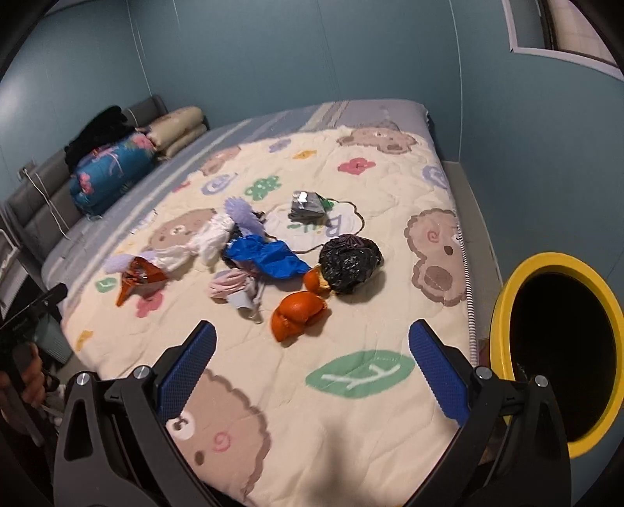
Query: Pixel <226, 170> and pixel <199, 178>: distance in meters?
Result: 0.12 m
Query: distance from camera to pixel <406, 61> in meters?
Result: 1.09 m
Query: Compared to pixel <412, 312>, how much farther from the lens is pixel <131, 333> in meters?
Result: 0.06 m
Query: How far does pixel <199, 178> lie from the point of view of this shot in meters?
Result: 0.75 m
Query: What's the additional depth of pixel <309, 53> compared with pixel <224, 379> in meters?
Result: 1.00 m
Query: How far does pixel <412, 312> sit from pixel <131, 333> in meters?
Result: 0.44 m
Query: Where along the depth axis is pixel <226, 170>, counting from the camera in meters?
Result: 0.71 m
